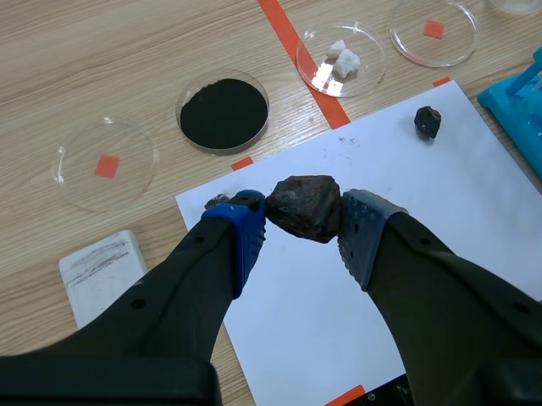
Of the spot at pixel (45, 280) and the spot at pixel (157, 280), the spot at pixel (45, 280) is lower.
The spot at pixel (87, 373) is 8.8 inches above the work surface.
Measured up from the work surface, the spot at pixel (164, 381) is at 8.8 inches.
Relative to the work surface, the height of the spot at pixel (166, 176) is 0.0 inches.
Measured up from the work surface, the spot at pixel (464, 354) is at 7.6 inches.
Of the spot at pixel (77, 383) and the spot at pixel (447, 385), the spot at pixel (77, 383) is higher.
